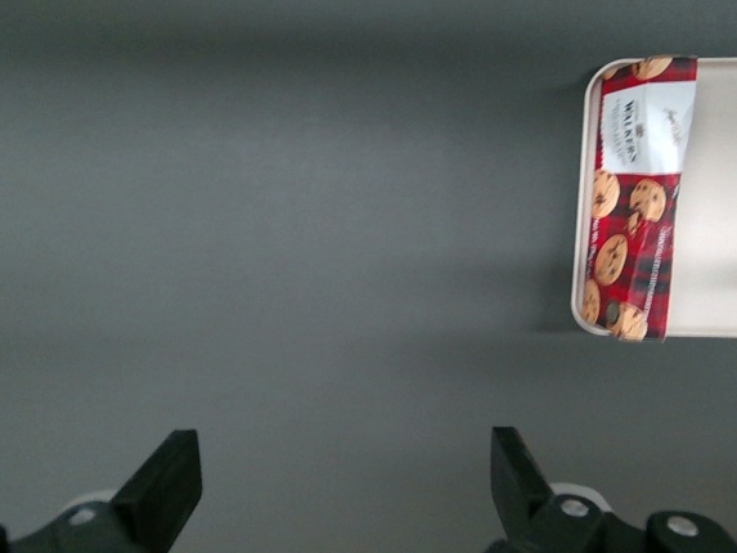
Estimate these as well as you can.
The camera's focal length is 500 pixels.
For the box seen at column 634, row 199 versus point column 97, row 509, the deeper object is the box seen at column 634, row 199.
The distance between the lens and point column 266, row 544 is 58.7 centimetres.
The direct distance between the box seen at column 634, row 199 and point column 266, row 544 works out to 54.3 centimetres.
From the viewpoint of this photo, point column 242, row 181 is 50.8 centimetres away.
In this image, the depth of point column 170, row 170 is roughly 51.2 centimetres.
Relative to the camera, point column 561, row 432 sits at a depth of 52.9 centimetres.
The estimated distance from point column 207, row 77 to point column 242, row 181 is 10.6 centimetres.
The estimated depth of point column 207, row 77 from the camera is 49.1 centimetres.
